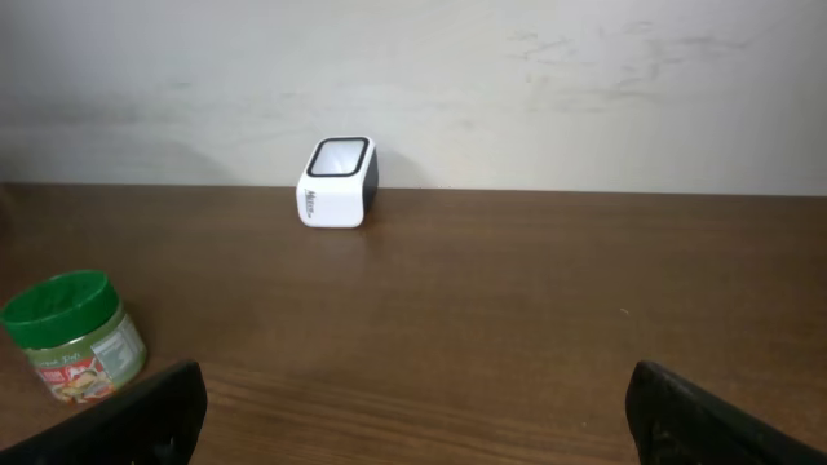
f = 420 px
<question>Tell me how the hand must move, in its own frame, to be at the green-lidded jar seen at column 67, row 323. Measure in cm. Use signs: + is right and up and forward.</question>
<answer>[-24.1, -10.9, 16.4]</answer>
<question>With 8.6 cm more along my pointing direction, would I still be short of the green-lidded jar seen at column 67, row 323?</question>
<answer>yes</answer>
